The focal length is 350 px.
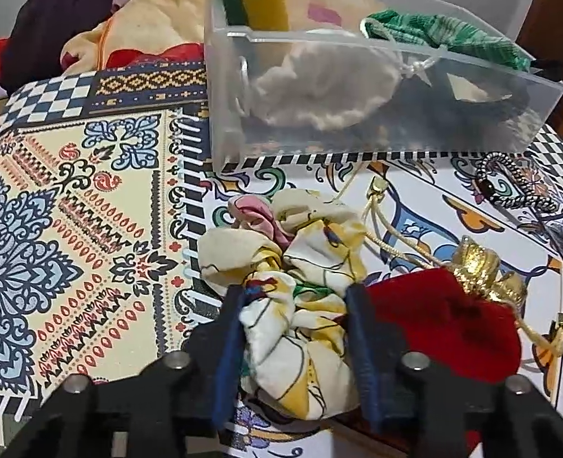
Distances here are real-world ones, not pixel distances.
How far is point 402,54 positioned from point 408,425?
0.153 metres

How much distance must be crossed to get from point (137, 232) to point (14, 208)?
80 millimetres

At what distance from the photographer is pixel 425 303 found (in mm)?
115

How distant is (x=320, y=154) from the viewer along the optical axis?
0.644 feet

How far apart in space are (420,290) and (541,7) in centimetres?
244.3

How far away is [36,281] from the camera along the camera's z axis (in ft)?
0.417

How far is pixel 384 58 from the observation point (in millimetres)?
145

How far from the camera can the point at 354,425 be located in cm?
11.0

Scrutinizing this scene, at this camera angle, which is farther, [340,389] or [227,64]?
[227,64]

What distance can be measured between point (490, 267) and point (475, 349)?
0.038m

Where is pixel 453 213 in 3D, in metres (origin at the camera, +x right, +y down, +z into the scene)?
(0.099, -0.008, 0.181)

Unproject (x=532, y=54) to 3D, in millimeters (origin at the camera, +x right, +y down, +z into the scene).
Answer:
(1601, -1097, 1575)

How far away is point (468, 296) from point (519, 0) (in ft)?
8.313

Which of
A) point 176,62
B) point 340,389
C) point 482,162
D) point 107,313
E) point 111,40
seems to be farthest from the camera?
point 111,40

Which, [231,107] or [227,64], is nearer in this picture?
[227,64]

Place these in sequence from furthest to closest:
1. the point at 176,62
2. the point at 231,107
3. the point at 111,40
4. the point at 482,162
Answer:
1. the point at 111,40
2. the point at 176,62
3. the point at 482,162
4. the point at 231,107

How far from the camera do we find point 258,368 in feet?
0.316

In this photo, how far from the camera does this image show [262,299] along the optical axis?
0.360 ft

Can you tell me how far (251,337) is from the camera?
101mm

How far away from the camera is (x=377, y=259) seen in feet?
0.513

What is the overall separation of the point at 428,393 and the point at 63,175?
19.7 cm

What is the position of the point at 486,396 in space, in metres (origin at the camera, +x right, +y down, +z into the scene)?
(0.047, 0.040, 0.064)

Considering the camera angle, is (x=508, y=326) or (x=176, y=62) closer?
(x=508, y=326)
